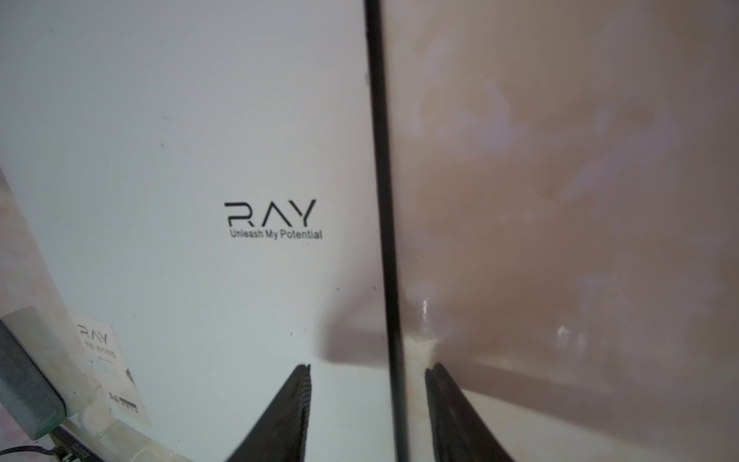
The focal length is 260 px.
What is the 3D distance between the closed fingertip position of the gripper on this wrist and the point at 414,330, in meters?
0.02

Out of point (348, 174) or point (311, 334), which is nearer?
point (348, 174)

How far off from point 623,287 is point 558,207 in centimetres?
2.5

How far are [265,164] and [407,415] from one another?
10.9cm

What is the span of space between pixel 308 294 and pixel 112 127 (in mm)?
107

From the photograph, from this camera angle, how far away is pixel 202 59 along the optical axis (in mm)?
85

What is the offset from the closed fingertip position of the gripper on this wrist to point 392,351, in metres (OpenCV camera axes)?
(0.011, -0.007, 0.005)

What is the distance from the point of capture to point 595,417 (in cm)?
8.0

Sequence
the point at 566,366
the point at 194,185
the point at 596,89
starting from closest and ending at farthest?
1. the point at 596,89
2. the point at 566,366
3. the point at 194,185

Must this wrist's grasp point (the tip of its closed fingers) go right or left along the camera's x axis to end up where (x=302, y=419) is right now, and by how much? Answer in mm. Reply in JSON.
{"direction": "left", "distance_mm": 20}

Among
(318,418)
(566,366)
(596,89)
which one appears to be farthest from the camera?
(318,418)

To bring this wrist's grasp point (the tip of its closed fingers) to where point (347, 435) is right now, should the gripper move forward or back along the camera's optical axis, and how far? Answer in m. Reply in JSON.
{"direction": "forward", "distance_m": 0.027}

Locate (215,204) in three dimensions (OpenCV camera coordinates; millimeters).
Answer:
(-58, -10, 99)

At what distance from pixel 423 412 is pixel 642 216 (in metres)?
0.10

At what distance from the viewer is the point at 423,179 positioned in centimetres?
7.9

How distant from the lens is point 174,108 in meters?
0.09

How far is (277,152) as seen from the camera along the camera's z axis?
84mm

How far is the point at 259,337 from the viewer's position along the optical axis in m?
0.11

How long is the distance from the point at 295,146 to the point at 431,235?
51mm

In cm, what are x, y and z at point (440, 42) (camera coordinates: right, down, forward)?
(1.9, -4.6, 6.7)

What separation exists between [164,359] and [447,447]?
0.16 m

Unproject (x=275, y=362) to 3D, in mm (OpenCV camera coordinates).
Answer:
(-41, 54, 114)

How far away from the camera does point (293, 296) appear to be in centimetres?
10.0

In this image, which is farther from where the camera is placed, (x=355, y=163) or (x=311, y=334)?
(x=311, y=334)

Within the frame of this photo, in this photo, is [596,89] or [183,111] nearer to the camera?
[596,89]

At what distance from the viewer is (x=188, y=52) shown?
86mm

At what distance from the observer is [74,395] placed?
32.5 cm
